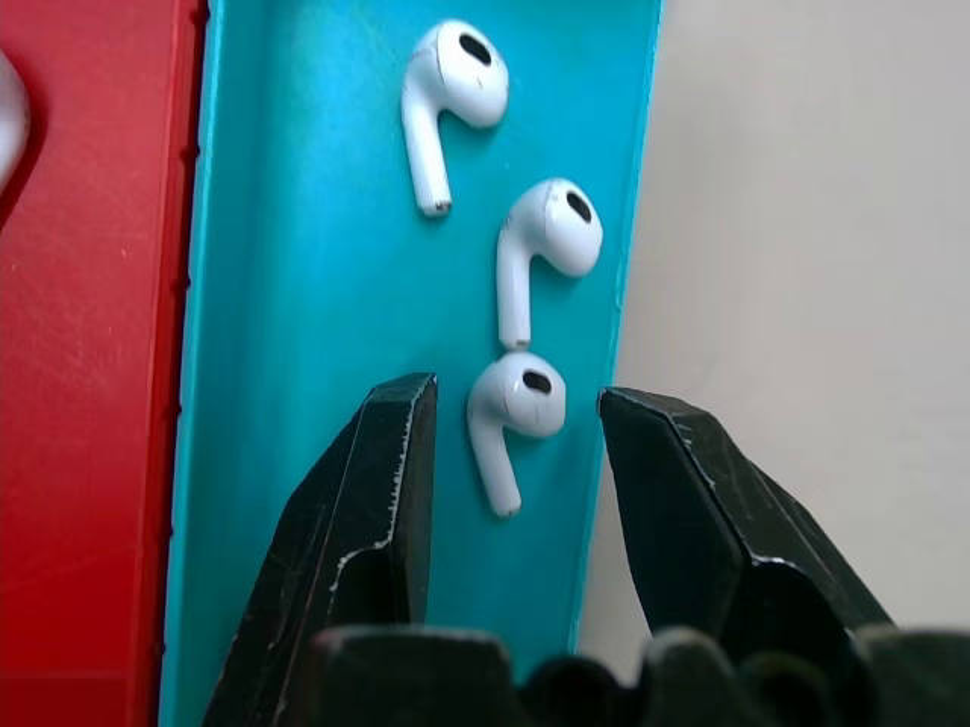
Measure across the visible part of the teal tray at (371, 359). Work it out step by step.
Actual size ≈ 7.4 cm
Edges: (186, 346), (610, 378)
Size in the image = √((610 − 186)² + (378 − 346)²) = 425 px
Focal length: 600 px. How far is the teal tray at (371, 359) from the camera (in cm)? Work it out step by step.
Depth = focal length × actual size ÷ size in the image = 600 × 7.4 ÷ 425 = 10.4 cm
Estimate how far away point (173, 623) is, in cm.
8.5
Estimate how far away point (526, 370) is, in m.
0.104
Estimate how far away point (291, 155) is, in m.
0.098
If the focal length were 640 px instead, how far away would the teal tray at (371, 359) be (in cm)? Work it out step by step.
Depth = focal length × actual size ÷ size in the image = 640 × 7.4 ÷ 425 = 11.1 cm
